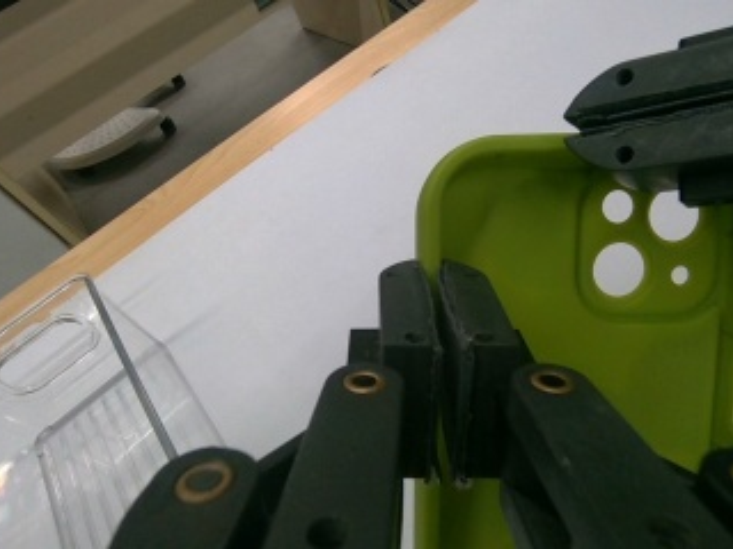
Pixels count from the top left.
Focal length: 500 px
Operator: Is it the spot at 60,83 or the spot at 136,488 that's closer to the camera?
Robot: spot at 136,488
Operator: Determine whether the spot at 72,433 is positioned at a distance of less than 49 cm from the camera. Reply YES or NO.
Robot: YES.
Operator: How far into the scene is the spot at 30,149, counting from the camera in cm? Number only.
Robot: 125.0
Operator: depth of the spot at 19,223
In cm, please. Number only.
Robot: 128.4
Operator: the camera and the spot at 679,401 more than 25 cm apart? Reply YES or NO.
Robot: NO.
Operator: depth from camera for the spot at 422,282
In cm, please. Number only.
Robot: 8.8
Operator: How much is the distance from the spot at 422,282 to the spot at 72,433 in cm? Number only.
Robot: 30.1
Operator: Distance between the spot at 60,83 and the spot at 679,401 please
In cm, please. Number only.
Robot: 146.1
